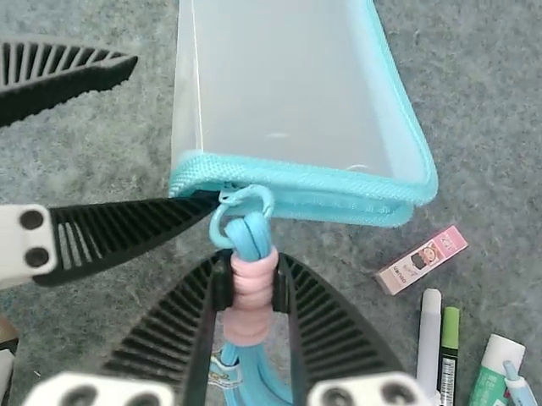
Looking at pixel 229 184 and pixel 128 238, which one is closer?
pixel 128 238

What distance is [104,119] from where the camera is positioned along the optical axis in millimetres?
251

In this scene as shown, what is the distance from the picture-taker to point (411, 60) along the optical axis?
0.28 meters

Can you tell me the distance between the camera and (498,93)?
0.926ft

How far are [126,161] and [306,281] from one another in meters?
0.18

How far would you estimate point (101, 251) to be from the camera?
0.367 feet

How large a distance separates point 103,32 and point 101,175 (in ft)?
0.33

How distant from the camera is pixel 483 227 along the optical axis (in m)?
0.26

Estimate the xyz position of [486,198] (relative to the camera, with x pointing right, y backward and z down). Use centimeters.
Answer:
(14.5, -26.8, -0.4)

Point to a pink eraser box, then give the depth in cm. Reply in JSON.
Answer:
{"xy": [421, 260], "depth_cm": 24.2}

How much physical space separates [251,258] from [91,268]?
46 mm

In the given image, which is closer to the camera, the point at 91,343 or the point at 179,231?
the point at 179,231

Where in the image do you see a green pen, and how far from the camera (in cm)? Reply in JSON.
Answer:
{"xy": [449, 339], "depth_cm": 24.5}

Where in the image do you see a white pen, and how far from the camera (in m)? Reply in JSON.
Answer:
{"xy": [429, 339], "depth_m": 0.241}

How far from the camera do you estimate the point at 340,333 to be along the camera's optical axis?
0.300 ft

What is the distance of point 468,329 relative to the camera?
25.1 cm

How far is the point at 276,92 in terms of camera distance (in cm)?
21.9

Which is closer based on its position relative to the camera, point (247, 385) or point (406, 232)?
point (247, 385)

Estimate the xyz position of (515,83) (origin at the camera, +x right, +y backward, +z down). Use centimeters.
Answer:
(17.6, -28.5, -9.0)

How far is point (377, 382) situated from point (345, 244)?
17.9 cm
